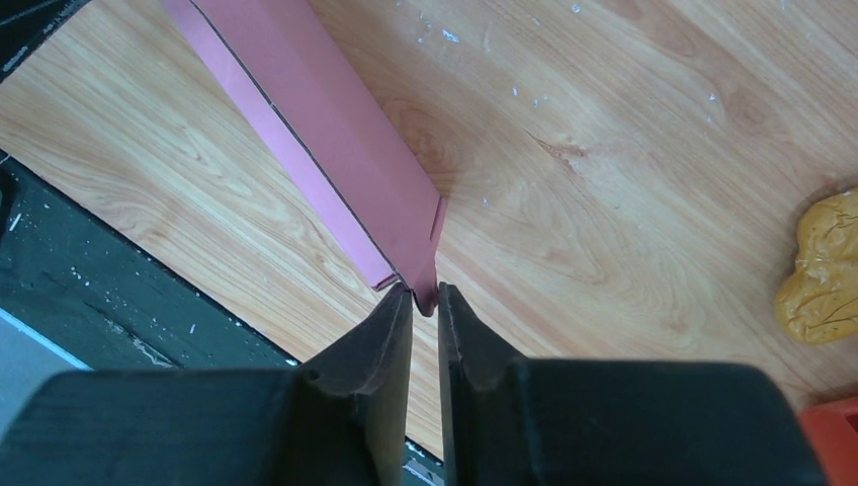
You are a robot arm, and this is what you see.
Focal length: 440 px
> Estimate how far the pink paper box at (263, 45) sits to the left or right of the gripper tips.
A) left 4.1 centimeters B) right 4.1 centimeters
A
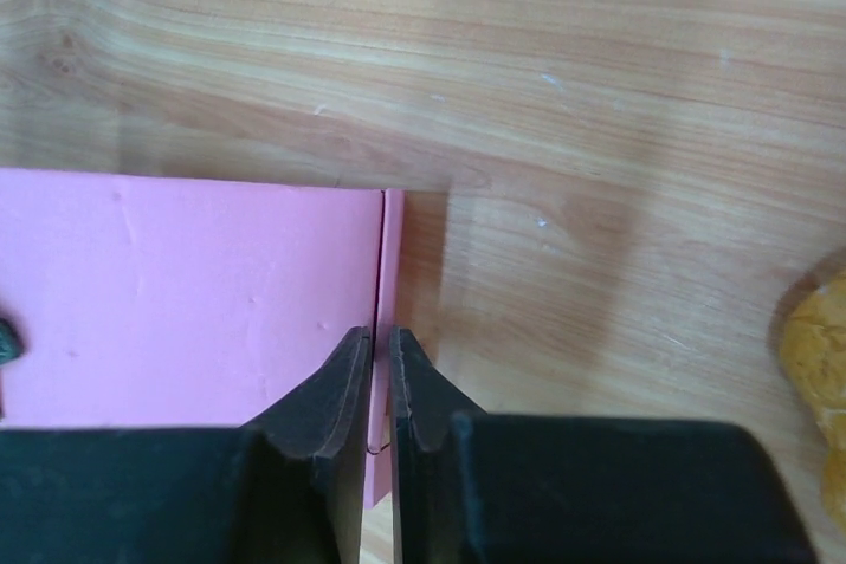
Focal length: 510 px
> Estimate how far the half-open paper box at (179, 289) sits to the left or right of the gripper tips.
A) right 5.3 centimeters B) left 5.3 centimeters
B
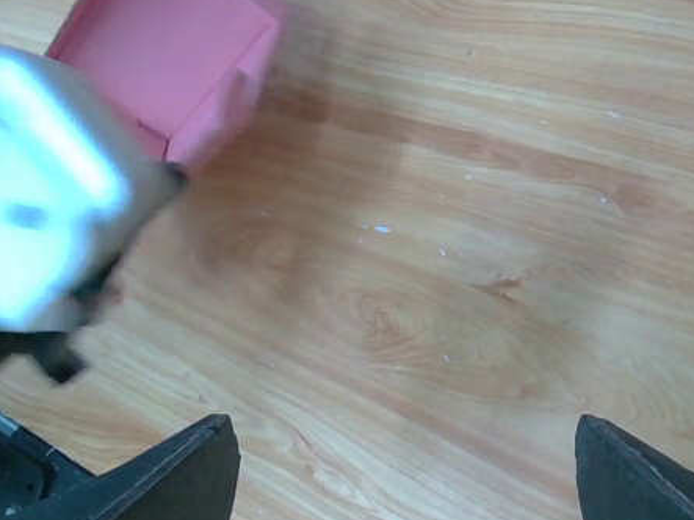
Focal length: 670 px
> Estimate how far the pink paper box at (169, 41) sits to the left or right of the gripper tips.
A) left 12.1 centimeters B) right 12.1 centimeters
A
